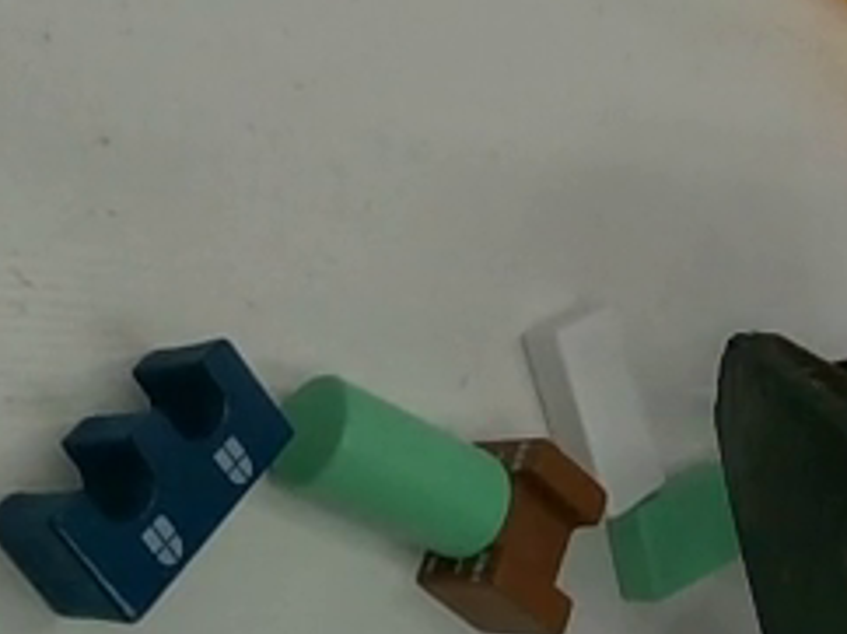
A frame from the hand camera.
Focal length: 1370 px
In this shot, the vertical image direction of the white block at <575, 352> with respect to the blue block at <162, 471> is up.
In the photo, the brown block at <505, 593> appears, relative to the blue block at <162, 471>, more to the right.
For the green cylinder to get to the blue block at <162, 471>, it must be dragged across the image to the left.
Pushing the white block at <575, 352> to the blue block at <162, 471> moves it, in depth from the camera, closer
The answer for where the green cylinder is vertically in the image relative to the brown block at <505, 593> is up.
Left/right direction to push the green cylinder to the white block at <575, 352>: right.
